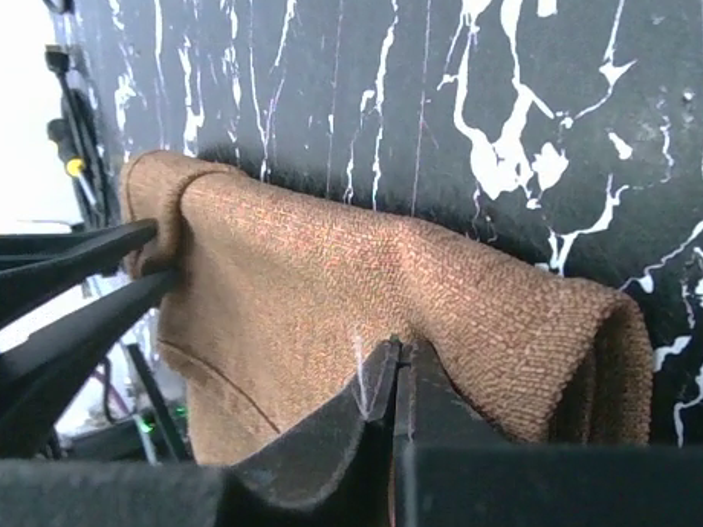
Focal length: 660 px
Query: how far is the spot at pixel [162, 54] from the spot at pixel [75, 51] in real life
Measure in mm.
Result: Approximately 245 mm.
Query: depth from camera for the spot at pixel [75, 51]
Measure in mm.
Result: It's about 510 mm away.
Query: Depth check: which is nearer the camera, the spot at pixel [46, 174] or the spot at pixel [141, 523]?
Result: The spot at pixel [141, 523].
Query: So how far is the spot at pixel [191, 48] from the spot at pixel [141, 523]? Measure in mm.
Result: It comes to 256 mm.
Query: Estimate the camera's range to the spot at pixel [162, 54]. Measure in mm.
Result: Roughly 304 mm from the viewpoint.
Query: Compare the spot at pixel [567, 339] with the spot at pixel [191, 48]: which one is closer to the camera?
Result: Pretty sure it's the spot at pixel [567, 339].
